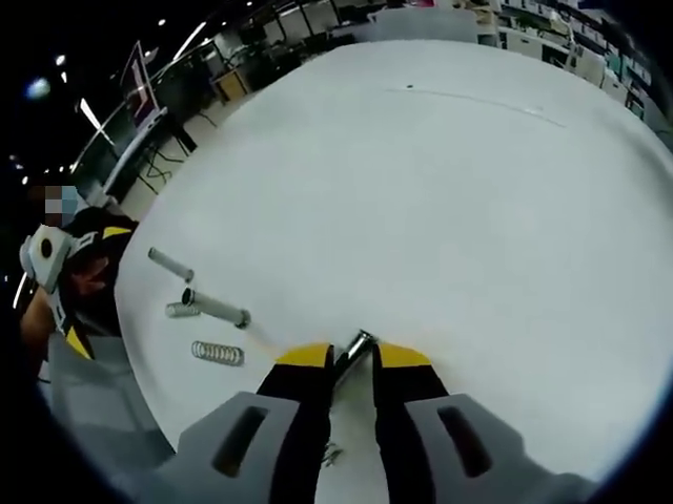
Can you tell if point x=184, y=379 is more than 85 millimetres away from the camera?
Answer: yes
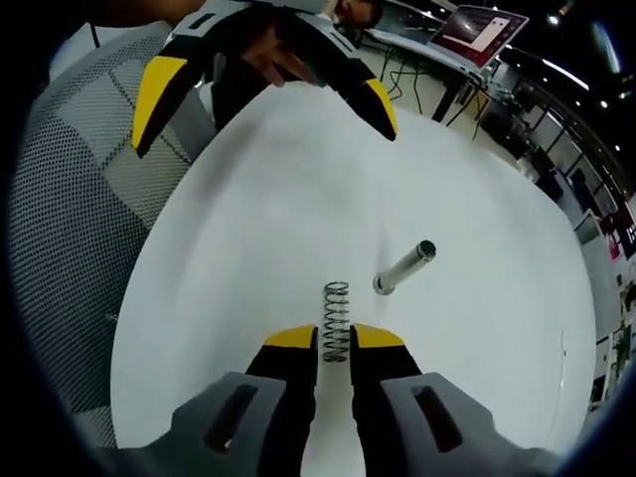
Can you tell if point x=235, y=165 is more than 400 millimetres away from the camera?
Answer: no
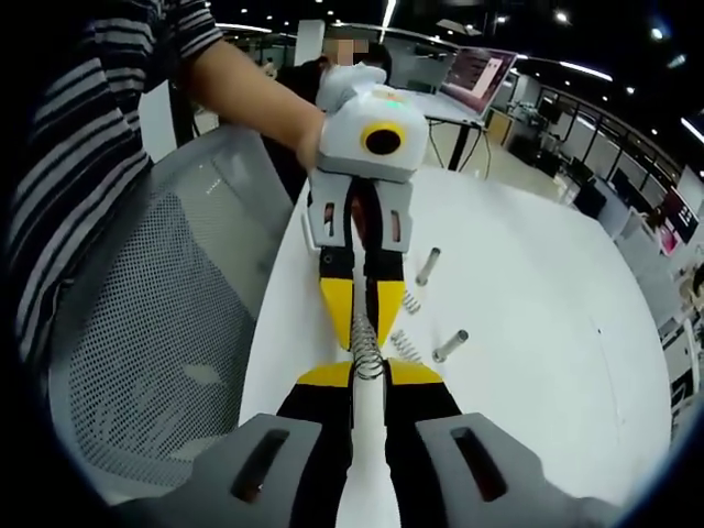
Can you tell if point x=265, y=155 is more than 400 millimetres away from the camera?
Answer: no
